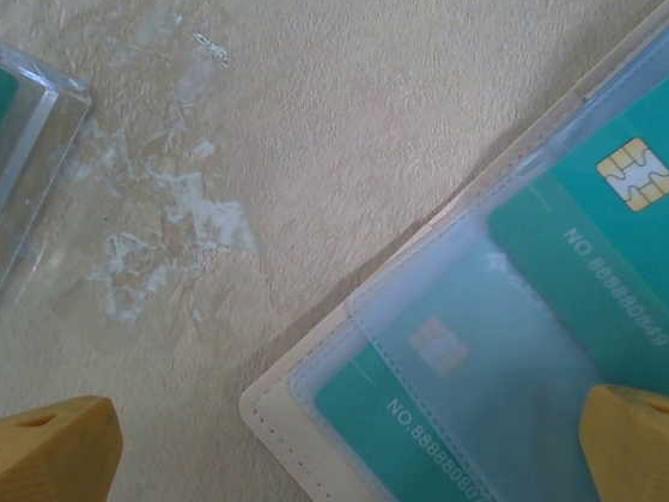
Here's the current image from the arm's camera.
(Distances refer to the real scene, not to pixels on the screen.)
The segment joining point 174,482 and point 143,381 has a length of 25 millimetres.
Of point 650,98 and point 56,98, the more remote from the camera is point 56,98.
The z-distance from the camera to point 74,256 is 117 millimetres.
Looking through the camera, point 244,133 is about 113 millimetres away.
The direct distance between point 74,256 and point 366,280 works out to 74 millimetres.
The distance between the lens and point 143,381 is 113 millimetres.
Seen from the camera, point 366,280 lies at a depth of 107 millimetres.
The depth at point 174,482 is 111 millimetres.
